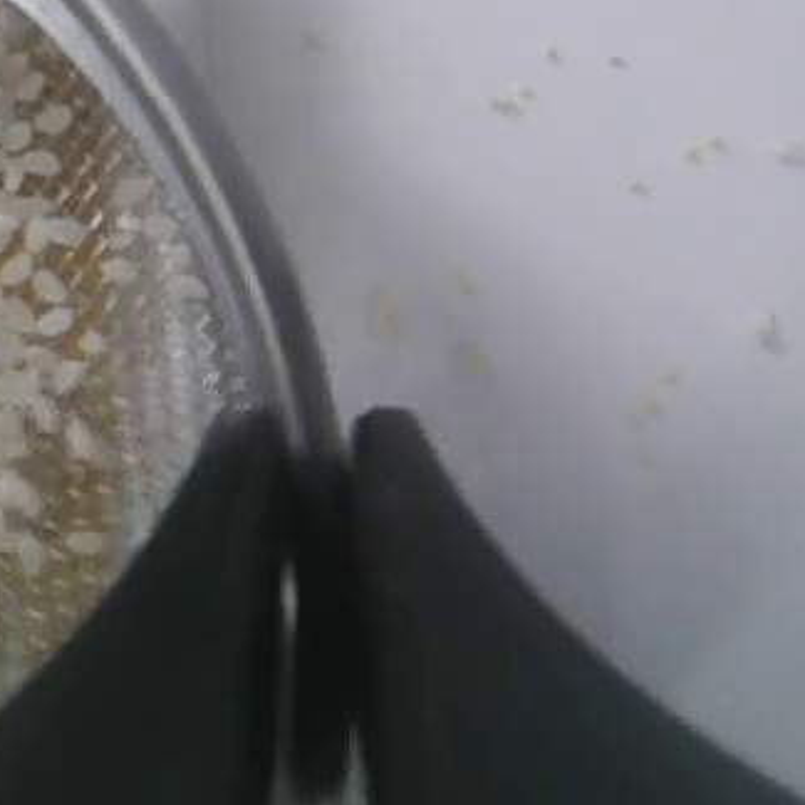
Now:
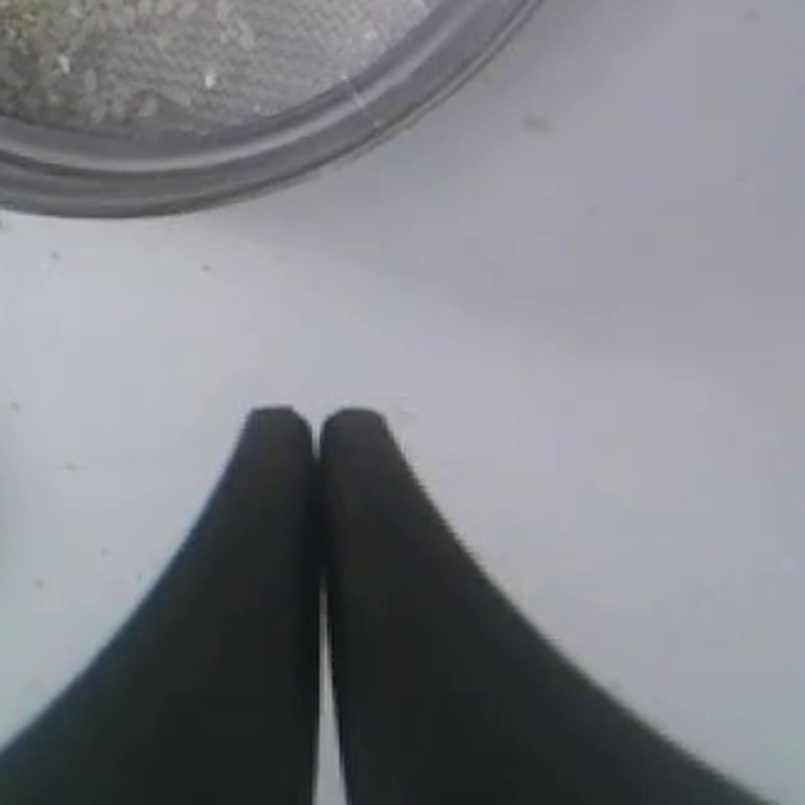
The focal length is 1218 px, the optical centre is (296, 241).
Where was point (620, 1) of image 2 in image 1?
out of view
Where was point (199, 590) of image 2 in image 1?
on the gripper
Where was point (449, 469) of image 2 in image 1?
out of view
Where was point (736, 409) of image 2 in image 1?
out of view
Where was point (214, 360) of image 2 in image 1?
out of view
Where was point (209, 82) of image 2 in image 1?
out of view
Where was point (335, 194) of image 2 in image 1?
out of view
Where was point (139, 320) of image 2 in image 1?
out of view
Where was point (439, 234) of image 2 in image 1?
out of view
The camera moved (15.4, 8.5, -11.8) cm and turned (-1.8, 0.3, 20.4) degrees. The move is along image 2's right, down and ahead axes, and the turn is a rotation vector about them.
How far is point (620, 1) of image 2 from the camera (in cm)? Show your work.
Same point in image 1: out of view, so can't triangulate
Depth ~ 27.8 cm
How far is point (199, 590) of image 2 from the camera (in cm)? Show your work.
Same point in image 1: it moves with the camera, so can't triangulate
Depth ~ 9.1 cm
